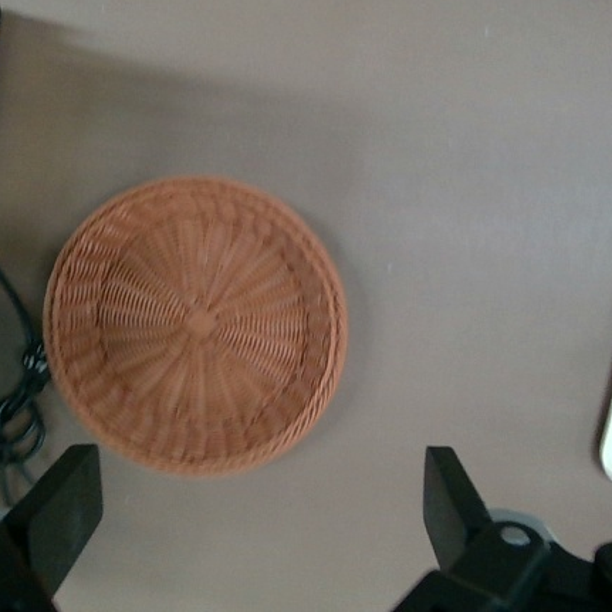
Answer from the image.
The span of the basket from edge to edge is 29.6 cm.
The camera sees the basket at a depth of 56.9 cm.
